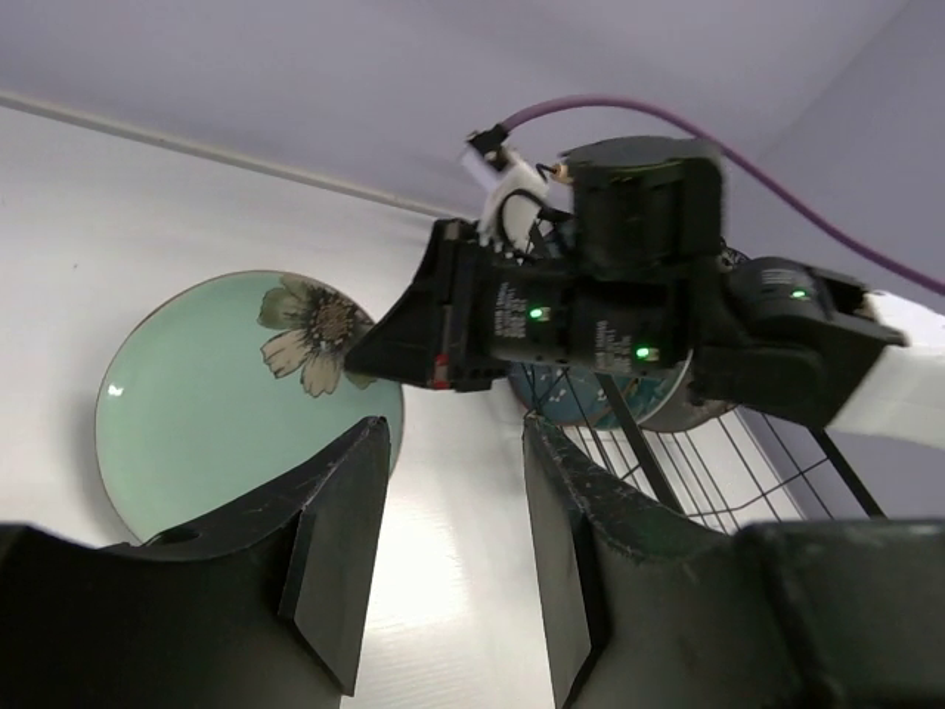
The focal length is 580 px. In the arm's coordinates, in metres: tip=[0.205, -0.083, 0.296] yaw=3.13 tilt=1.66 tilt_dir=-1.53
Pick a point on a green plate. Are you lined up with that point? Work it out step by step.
Green plate: pixel (228, 390)
Going straight down, the gripper lands at: (225, 701)
Gap right in the picture ~ -0.059 m
Gap up in the picture ~ 0.146 m
Picture right, in the arm's axes = (cos(yaw), sin(yaw)) = (cos(3.13), sin(3.13)) = (-1.000, 0.012)
Picture up, in the arm's axes = (-sin(yaw), cos(yaw)) = (-0.012, -1.000)
Move = gap right * picture right + gap up * picture up = -0.059 * (-1.000, 0.012) + 0.146 * (-0.012, -1.000) = (0.057, -0.147) m
New position = tip + move = (0.205, -0.083) + (0.057, -0.147) = (0.262, -0.230) m
Length of the move = sqrt(0.057**2 + (-0.147)**2) = 0.158 m
Lined up (within 0.02 m)? 0.158 >= 0.02, so no
